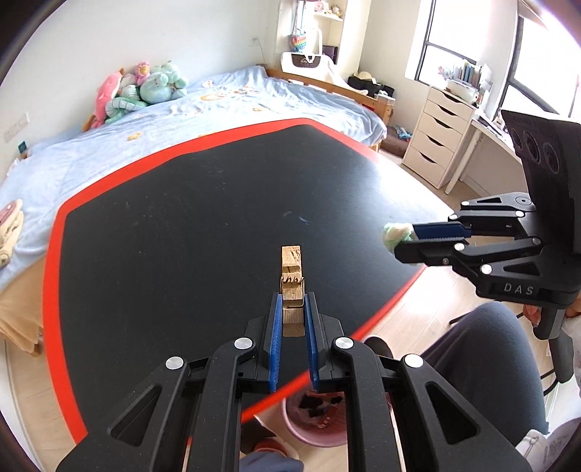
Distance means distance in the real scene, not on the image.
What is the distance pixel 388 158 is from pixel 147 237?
169.6 centimetres

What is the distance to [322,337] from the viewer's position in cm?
8.4

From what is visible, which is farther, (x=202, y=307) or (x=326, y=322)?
(x=202, y=307)

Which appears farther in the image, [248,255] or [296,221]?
[296,221]

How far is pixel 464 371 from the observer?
0.225 metres

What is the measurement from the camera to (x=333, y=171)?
40.6 centimetres

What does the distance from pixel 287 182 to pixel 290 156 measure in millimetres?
96

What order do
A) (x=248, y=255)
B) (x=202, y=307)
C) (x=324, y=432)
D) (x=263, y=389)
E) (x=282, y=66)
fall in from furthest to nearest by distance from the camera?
(x=282, y=66)
(x=324, y=432)
(x=248, y=255)
(x=202, y=307)
(x=263, y=389)

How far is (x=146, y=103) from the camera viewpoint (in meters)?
0.876

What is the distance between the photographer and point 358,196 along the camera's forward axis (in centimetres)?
36.3

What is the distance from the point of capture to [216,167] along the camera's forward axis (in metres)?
0.382

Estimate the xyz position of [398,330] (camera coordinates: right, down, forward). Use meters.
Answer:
(0.379, 0.304, 0.701)

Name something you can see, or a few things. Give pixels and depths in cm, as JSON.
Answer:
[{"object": "black table", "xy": [182, 225], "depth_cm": 28.6}, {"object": "wooden clothespin", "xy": [291, 283], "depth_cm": 12.9}, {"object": "bed", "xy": [218, 105], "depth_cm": 83.4}]

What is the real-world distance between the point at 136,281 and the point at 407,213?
425mm

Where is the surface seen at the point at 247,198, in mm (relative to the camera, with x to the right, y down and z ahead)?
(-70, -74, 334)

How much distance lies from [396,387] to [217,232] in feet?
0.886

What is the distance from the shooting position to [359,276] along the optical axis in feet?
0.864

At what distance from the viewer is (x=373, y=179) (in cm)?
40.6
